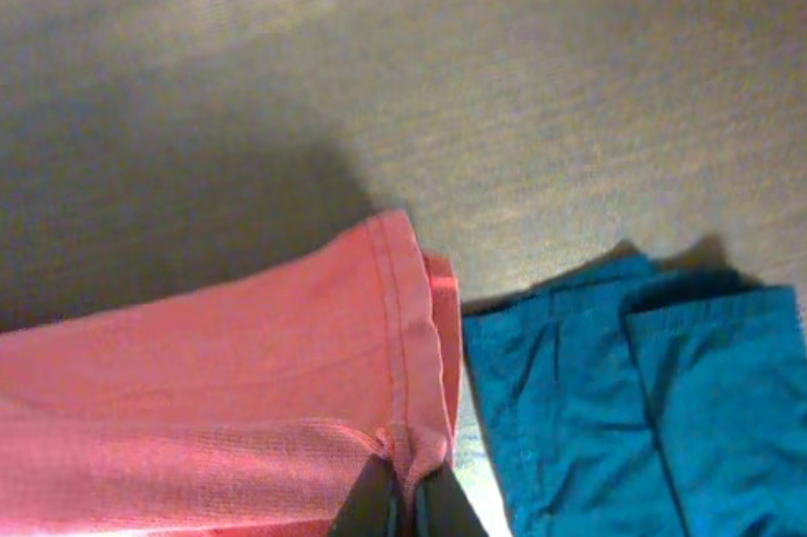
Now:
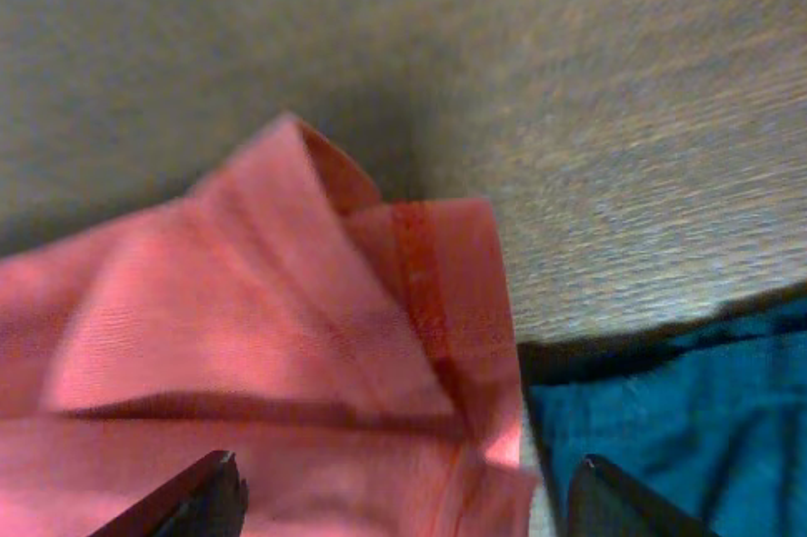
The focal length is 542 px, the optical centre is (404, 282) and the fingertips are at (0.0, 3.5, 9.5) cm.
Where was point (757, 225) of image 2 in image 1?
[545, 252]
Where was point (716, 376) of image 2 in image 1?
[529, 311]
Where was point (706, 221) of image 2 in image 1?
[525, 251]
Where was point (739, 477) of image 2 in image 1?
[540, 351]
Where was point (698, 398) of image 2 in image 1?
[523, 321]
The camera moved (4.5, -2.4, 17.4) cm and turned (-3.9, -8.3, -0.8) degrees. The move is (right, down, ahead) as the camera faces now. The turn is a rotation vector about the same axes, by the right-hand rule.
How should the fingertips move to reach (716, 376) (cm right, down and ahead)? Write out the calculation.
In image 1: (529, 311)
Lens distortion: small
With the camera's turn undone = (529, 311) rotated by (3.9, 8.3, 0.8) degrees = (615, 277)
Disparity in x = 615 - 716 = -101 px
Pixels from centre = 615 - 404 = 211 px
Depth = (focal length * move right - pixels from centre * move ahead) / disparity = (542 * 4.5 - 211 * 17.4) / (-101) = (2439 - 3671.4) / (-101) = -1232.4 / (-101) = 12.2 cm
Right of the camera = (x - centre x) * depth / focal length = (716 - 404) * 12.2 / 542 = 7.0 cm
Down from the camera = (y - centre y) * depth / focal length = (376 - 282) * 12.2 / 542 = 2.1 cm
From the fingertips = (right, down, depth) - fingertips = (7.0, 2.1, 12.2) - (0.0, 3.5, 9.5) = (7.0, -1.4, 2.7) cm
Would the fingertips close on that exact spot? no
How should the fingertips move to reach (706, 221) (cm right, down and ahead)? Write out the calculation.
In image 1: (525, 251)
Lens distortion: small
With the camera's turn undone = (525, 251) rotated by (3.9, 8.3, 0.8) degrees = (613, 214)
Disparity in x = 613 - 706 = -93 px
Pixels from centre = 613 - 404 = 209 px
Depth = (focal length * move right - pixels from centre * move ahead) / disparity = (542 * 4.5 - 209 * 17.4) / (-93) = (2439 - 3636.6) / (-93) = -1197.6 / (-93) = 12.9 cm
Right of the camera = (x - centre x) * depth / focal length = (706 - 404) * 12.9 / 542 = 7.2 cm
Down from the camera = (y - centre y) * depth / focal length = (221 - 282) * 12.9 / 542 = -1.5 cm
From the fingertips = (right, down, depth) - fingertips = (7.2, -1.5, 12.9) - (0.0, 3.5, 9.5) = (7.2, -5.0, 3.4) cm
Would the fingertips close on that exact spot? no
